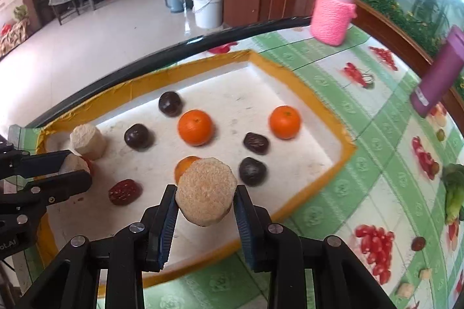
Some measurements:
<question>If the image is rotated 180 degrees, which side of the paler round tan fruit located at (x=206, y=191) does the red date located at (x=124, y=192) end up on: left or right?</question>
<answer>right</answer>
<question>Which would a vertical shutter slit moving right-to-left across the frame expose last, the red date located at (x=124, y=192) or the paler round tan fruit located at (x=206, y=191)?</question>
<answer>the red date</answer>
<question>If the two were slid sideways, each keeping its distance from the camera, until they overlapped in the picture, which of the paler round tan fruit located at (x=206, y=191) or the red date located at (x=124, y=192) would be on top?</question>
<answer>the paler round tan fruit</answer>
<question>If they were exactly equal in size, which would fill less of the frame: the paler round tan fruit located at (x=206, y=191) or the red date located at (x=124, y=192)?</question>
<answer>the red date</answer>
